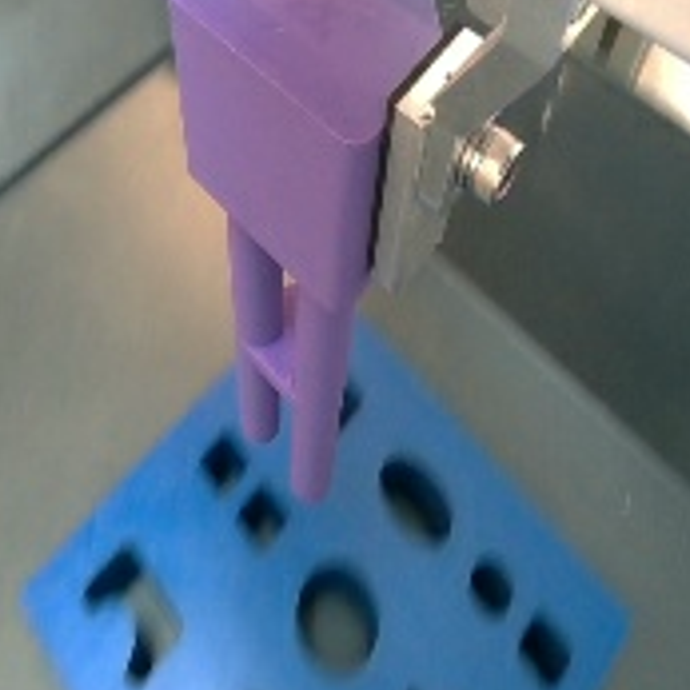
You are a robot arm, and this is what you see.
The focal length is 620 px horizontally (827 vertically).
Quick one: depth of the prongs @ (285, 380)? Tell me briefly. Answer: About 7.6 inches.
Checking: how far is pixel (301, 584) from my camera right now? Tell me briefly. Answer: Pixel (301, 584) sits about 13.1 inches away.
Is it pixel (420, 628) or pixel (213, 45) that's farther from the camera? Tell me briefly. Answer: It's pixel (420, 628).
What's the depth to pixel (376, 416)? Tell me briefly. Answer: It's 14.8 inches away.
What distance separates pixel (568, 193) from the camera? Tell me briefly. Answer: Looks like 15.3 inches.
distance camera pixel (33, 69)
Tell me briefly. Answer: Its depth is about 19.2 inches.
What's the as-the-crow-flies distance from the prongs @ (285, 380) to pixel (568, 193)? Tell me briefly. Answer: I'd say 10.2 inches.
So how far away from us is pixel (528, 277) in this picture? Tell me briefly. Answer: Somewhere near 17.3 inches.
